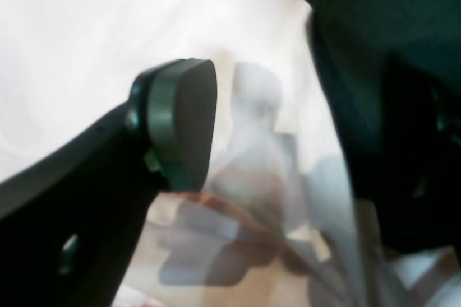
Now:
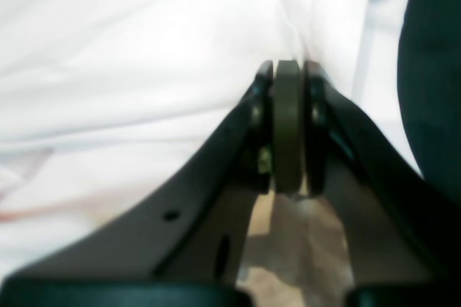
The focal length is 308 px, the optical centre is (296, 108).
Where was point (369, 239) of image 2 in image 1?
on the gripper
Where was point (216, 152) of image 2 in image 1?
on the gripper
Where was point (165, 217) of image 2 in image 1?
on the gripper
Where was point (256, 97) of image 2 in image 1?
on the gripper
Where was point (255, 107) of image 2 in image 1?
on the gripper
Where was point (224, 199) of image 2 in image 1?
on the gripper
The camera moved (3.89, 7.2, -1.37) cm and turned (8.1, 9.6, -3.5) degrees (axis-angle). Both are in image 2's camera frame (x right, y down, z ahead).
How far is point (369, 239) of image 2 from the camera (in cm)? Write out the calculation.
Same point in image 1: it moves with the camera, so can't triangulate
Depth by eye: about 6.9 cm
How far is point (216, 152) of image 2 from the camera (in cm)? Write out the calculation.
Same point in image 1: it moves with the camera, so can't triangulate
Depth by eye: about 7.6 cm
